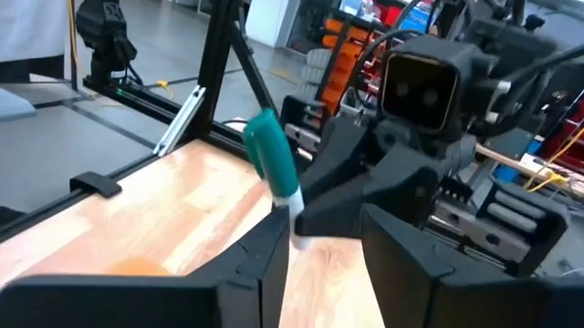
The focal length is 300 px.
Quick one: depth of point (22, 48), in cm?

191.0

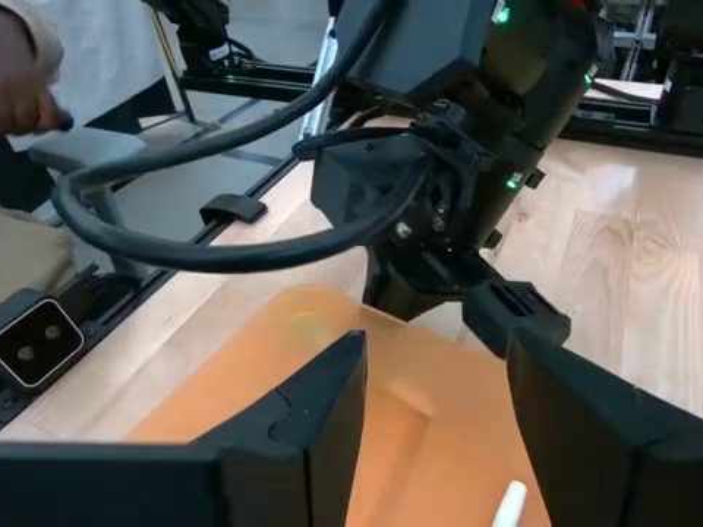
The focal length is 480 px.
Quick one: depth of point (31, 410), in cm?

30.1

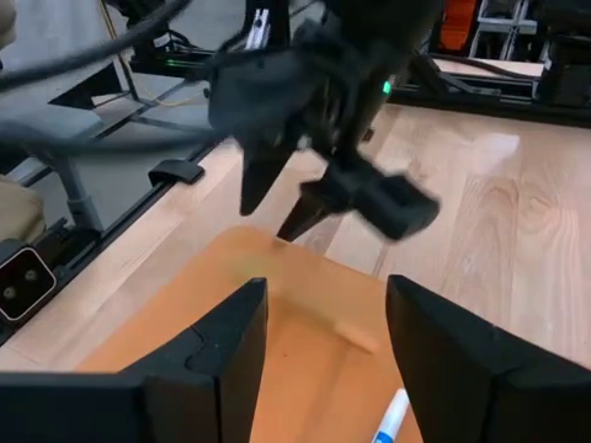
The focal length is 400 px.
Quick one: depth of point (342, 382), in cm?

24.7

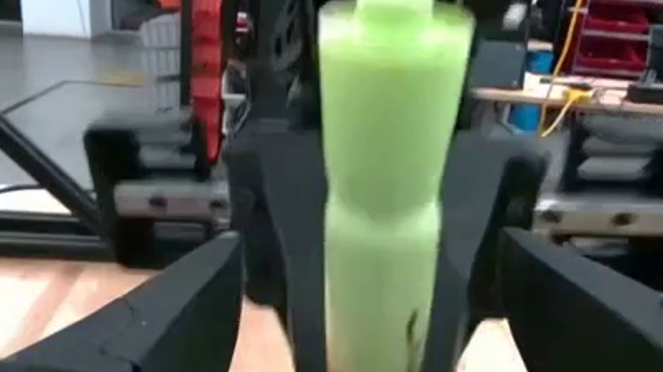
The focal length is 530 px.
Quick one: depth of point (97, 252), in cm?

55.6

